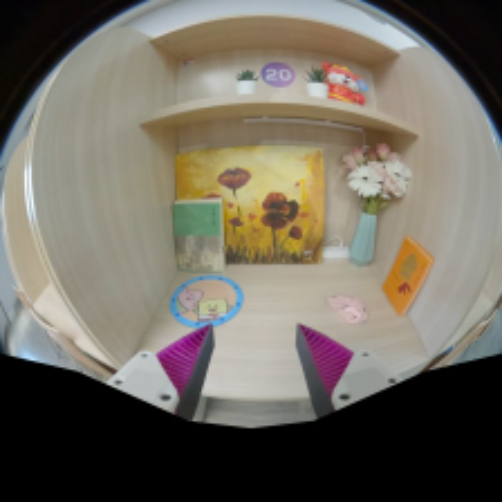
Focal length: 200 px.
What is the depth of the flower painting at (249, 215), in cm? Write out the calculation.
Real span ≈ 39.2 cm
Endpoints: (249, 146), (249, 263)
Span in the image = 263 − 146 = 117 px
Depth = focal length × real span / span in the image = 200 × 39.2 / 117 = 67.0 cm
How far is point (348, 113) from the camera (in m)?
0.334
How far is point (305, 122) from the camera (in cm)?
50.5
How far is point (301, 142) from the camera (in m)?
0.572
